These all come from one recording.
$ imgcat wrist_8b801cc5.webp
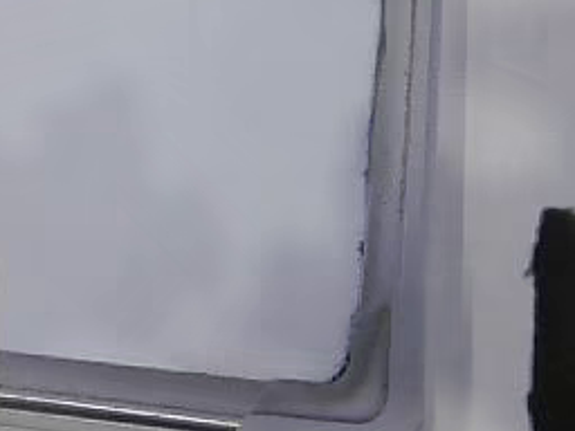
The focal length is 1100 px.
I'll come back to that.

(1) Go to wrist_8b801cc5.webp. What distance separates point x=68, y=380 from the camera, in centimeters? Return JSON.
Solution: {"value_cm": 30.1}
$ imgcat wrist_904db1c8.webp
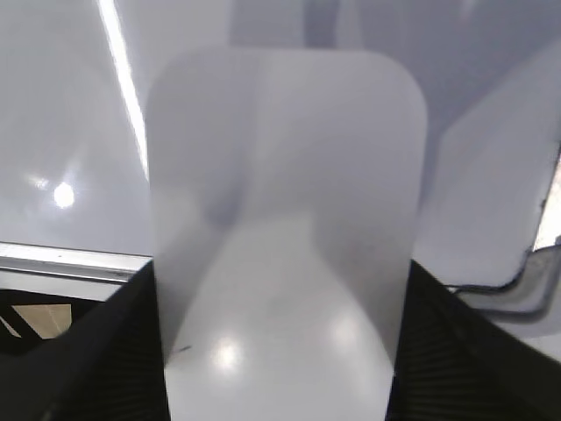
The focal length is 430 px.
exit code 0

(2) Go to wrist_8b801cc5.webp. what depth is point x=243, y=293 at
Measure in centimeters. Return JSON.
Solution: {"value_cm": 31.5}
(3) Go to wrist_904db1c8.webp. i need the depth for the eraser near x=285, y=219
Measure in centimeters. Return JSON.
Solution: {"value_cm": 9.5}
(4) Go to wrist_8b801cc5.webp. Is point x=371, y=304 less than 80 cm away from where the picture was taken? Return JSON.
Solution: {"value": true}
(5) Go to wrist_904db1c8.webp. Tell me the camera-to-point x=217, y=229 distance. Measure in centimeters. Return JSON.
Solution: {"value_cm": 9.5}
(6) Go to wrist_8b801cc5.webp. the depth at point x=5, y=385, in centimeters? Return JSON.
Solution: {"value_cm": 29.9}
